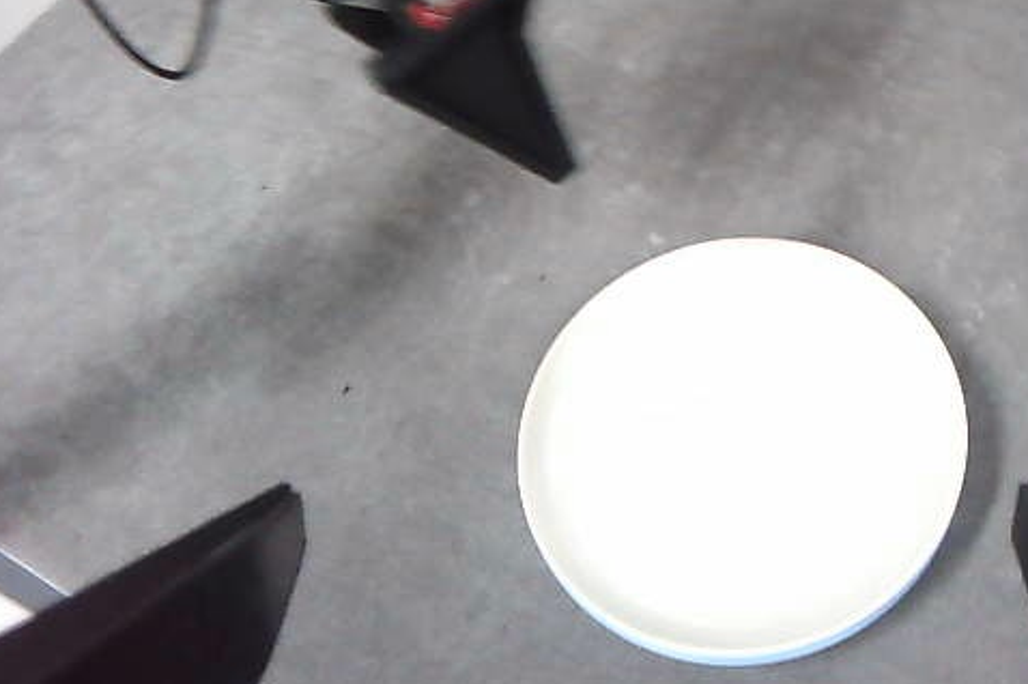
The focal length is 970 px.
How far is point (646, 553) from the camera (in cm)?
43.9
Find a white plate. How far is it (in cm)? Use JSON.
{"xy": [743, 439], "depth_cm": 46.2}
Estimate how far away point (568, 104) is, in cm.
61.0
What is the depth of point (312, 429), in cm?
51.5
